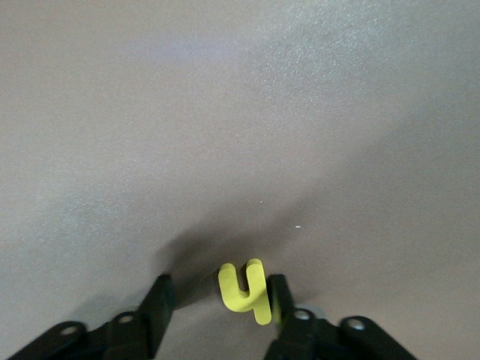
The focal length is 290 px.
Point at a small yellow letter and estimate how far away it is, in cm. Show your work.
Pixel: (241, 301)
Opposite edges: (222, 298), (266, 290)
Apparent size = √((266 − 222)² + (298 − 290)²) = 45 px
True size ≈ 2.4 cm
Distance from the camera = focal length × true size ÷ apparent size = 290 × 2.4 ÷ 45 = 15.5 cm
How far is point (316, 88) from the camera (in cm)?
14.3
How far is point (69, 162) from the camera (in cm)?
14.8
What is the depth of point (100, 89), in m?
0.143
